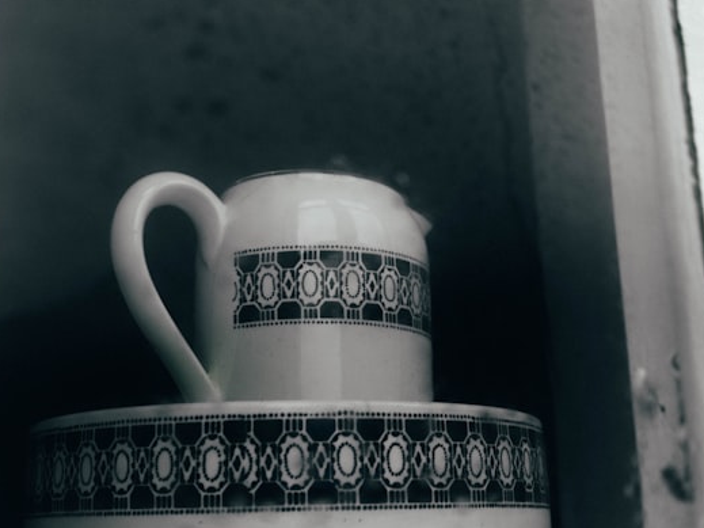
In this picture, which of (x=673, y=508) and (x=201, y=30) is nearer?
(x=673, y=508)

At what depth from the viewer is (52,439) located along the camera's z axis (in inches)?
12.2

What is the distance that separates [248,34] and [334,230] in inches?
5.9

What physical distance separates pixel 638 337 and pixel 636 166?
6cm

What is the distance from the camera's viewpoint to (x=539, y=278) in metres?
0.42

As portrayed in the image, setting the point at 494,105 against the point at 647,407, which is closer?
the point at 647,407

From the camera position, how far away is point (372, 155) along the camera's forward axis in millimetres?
460

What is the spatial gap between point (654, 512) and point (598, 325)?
8 centimetres

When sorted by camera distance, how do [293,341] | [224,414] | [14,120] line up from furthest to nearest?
[14,120], [293,341], [224,414]

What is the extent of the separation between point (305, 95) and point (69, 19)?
11 cm

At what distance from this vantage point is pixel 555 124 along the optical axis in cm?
43

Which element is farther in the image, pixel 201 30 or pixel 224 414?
pixel 201 30

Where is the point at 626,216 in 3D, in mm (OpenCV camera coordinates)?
(98, -17, 365)

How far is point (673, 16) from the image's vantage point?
340 millimetres

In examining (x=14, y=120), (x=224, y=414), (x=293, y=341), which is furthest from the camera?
(x=14, y=120)

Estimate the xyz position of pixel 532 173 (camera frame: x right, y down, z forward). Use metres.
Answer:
(0.08, -0.04, 0.44)

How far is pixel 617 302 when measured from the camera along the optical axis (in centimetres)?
37

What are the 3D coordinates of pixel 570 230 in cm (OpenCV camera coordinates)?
(9, -1, 41)

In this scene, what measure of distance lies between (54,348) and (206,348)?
3.1 inches

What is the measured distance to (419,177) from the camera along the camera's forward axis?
0.46 m

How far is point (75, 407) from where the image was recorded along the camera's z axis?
392 millimetres

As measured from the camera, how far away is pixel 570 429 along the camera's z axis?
1.29 ft

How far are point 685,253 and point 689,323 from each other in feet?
0.07
